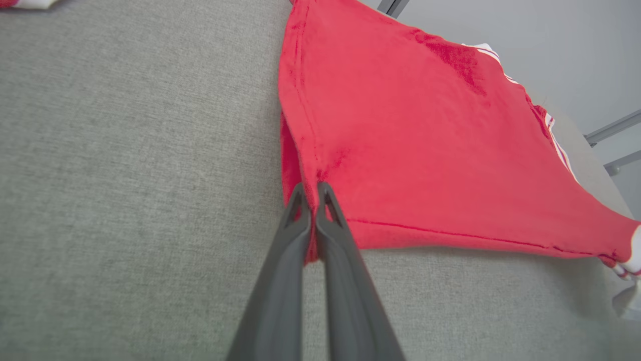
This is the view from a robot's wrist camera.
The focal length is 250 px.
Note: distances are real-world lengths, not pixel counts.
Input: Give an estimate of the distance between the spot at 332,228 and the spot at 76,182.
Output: Roughly 0.134 meters
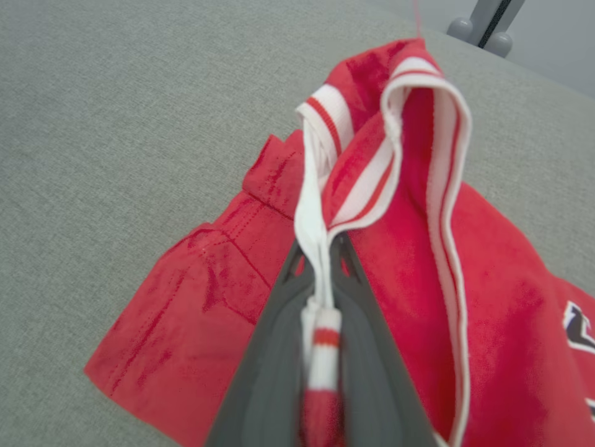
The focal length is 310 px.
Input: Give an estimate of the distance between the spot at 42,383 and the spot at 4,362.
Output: Roughly 0.026 meters
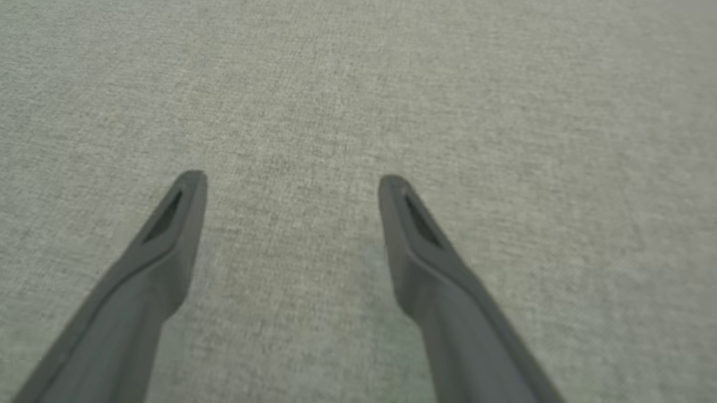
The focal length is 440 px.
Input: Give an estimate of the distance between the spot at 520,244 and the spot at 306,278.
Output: Roughly 0.057 meters
